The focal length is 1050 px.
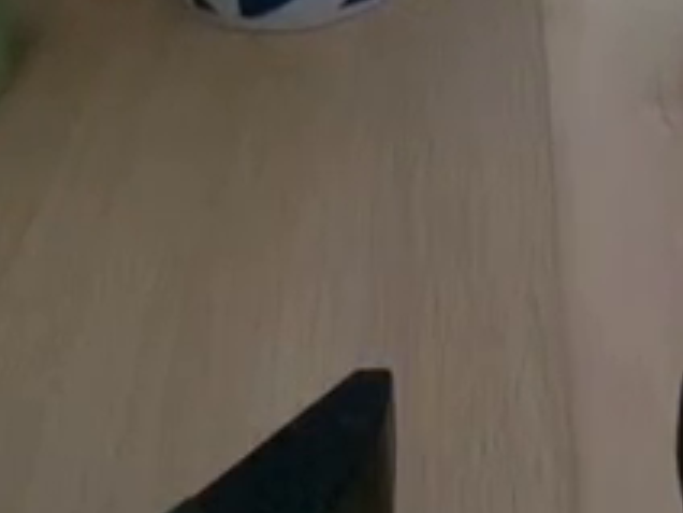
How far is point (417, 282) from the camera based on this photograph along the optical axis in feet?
0.609

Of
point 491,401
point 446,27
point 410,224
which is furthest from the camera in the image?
point 446,27

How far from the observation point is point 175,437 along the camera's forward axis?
171mm

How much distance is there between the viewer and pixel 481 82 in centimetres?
22.2

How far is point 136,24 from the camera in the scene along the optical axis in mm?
261

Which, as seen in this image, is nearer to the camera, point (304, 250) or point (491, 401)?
point (491, 401)

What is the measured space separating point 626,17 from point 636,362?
0.667 feet

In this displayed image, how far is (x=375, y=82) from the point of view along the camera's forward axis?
0.228 m

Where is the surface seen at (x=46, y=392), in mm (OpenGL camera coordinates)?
(-49, -23, -183)

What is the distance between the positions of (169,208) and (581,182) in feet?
0.776

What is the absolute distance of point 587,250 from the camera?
1.255ft

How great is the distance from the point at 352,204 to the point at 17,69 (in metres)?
0.100

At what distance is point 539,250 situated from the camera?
186mm

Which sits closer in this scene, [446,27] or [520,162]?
[520,162]

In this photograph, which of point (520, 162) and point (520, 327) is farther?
point (520, 162)

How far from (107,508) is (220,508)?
0.095 meters

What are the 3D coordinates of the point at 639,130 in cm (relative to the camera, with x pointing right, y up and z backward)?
(12.4, 5.2, -42.2)

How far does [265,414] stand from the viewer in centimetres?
17.1

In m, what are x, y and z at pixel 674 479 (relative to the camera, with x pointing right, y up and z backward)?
(0.102, -0.068, -0.311)

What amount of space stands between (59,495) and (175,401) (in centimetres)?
2.3

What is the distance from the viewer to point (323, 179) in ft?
0.685

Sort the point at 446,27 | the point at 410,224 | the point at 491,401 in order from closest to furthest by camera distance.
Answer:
the point at 491,401
the point at 410,224
the point at 446,27
